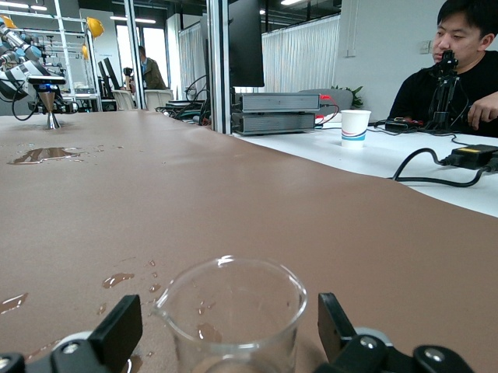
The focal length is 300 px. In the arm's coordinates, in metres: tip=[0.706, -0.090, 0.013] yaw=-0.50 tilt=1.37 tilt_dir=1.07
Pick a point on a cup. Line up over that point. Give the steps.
Cup: pixel (232, 310)
Going straight down, the gripper lands at: (231, 328)
Gap right in the image ≈ 0.000 m
Gap up in the image ≈ 0.015 m
Image right, in the arm's axes = (cos(yaw), sin(yaw)) = (cos(-0.50), sin(-0.50)) = (0.878, -0.479)
Image up, in the arm's axes = (-sin(yaw), cos(yaw)) = (0.479, 0.878)
Move = gap right × image right + gap up × image up = 0.000 × (0.878, -0.479) + 0.015 × (0.479, 0.878) = (0.007, 0.013) m
New position = tip + move = (0.706, -0.090) + (0.007, 0.013) = (0.713, -0.077) m
Distance to move = √(0.007² + 0.013²) = 0.015 m
Lined up already (within 0.02 m)? 0.015 < 0.02, so yes
